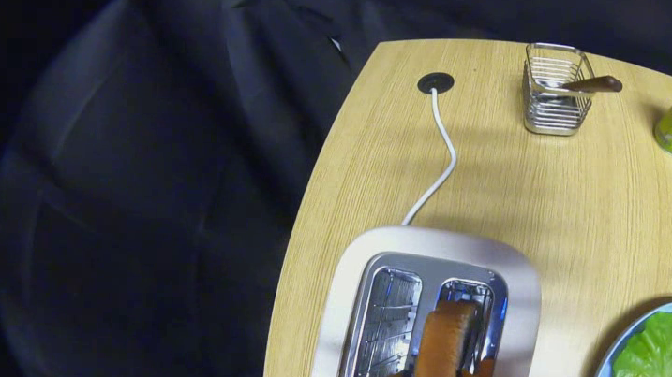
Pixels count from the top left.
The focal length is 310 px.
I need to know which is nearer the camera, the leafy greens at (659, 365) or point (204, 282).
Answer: the leafy greens at (659, 365)
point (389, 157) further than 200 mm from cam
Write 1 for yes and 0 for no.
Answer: 1
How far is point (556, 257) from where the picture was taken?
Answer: Close to 261 mm.
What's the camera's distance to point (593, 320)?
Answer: Point (593, 320) sits about 206 mm away.
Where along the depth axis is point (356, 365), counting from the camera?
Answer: The depth is 155 mm.
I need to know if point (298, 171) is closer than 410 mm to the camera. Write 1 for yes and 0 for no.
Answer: 0
